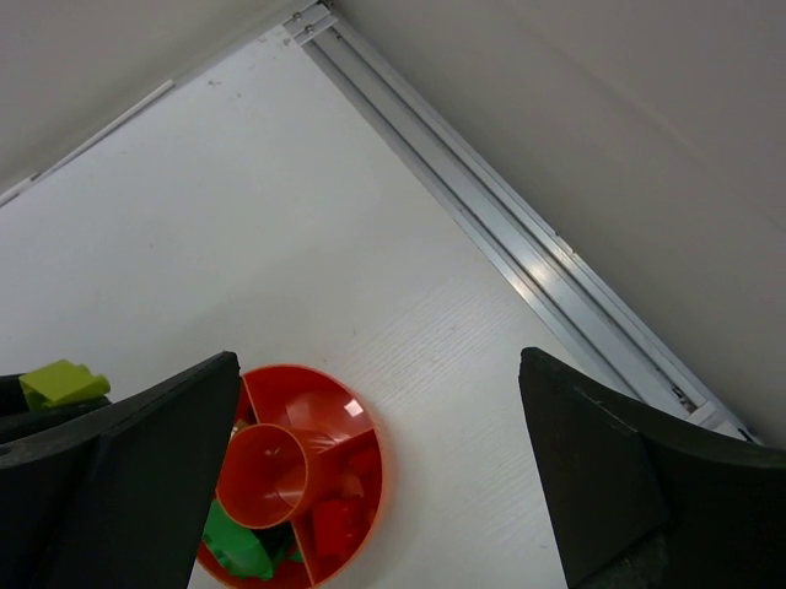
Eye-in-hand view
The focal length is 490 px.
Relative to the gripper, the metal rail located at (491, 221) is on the right.
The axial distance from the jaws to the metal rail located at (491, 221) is 284 millimetres.
